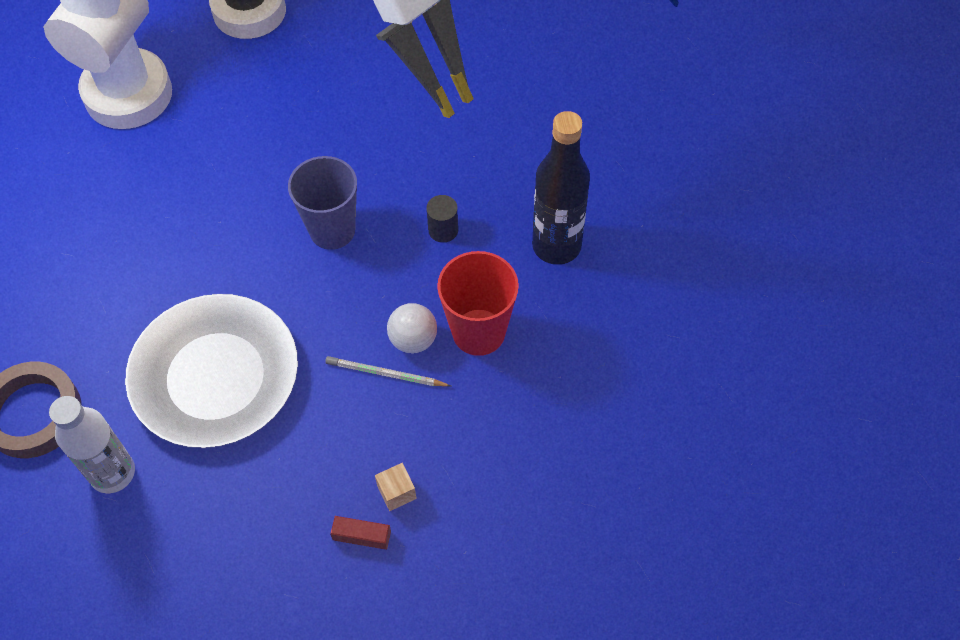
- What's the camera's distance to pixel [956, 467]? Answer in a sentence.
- It's 1.28 m away.
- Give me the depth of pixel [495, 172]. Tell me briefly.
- 1.47 m.
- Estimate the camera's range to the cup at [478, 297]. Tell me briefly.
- Maybe 1.35 m.
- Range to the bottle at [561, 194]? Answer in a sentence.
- It's about 1.28 m away.
